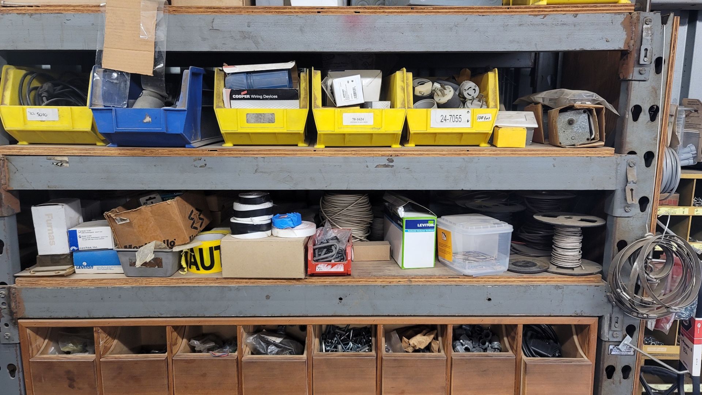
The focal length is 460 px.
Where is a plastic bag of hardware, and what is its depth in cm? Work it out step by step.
Position in the image: (565, 99)
Opposite edges: (517, 99), (614, 107)
Span in pixels = √((614 − 517)² + (107 − 99)²) = 97 px
Actual span ≈ 23.3 cm
Distance = focal length × actual span / span in pixels = 460 × 23.3 / 97 = 110.5 cm
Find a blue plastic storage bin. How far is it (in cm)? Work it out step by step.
Position in the image: (161, 119)
Opposite edges: (97, 126), (212, 114)
Span in pixels = √((212 − 97)² + (126 − 114)²) = 116 px
Actual span ≈ 24.8 cm
Distance = focal length × actual span / span in pixels = 460 × 24.8 / 116 = 98.3 cm
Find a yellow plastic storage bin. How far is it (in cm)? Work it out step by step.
Position in the image: (366, 118)
Opposite edges: (316, 125), (406, 107)
Span in pixels = √((406 − 316)² + (125 − 107)²) = 92 px
Actual span ≈ 20.0 cm
Distance = focal length × actual span / span in pixels = 460 × 20.0 / 92 = 100.0 cm
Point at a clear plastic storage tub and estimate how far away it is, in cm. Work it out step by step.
Position in the image: (474, 243)
Opposite edges: (437, 234), (509, 253)
Span in pixels = √((509 − 437)² + (253 − 234)²) = 74 px
Actual span ≈ 17.9 cm
Distance = focal length × actual span / span in pixels = 460 × 17.9 / 74 = 111.3 cm
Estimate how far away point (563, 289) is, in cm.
103.5
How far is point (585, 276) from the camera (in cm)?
106.3
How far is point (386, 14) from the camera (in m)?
0.963
